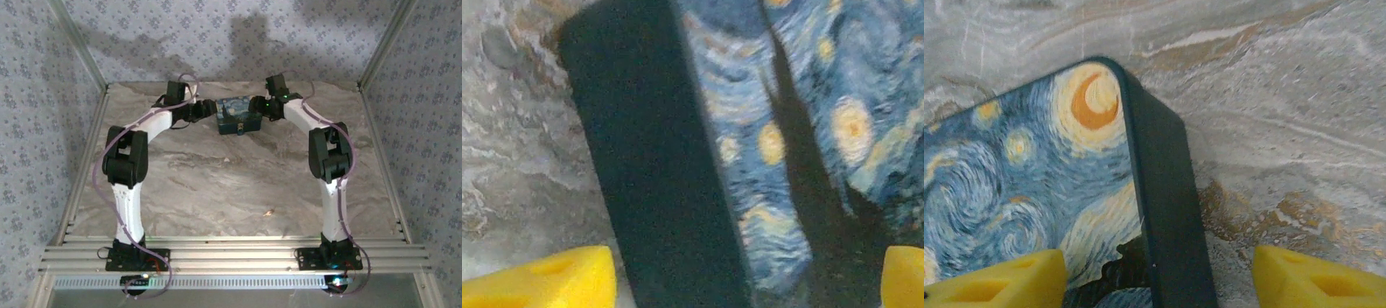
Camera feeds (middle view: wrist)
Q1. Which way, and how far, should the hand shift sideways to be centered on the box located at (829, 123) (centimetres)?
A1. 2.6 centimetres right

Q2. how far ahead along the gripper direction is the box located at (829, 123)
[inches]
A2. Roughly 2.4 inches

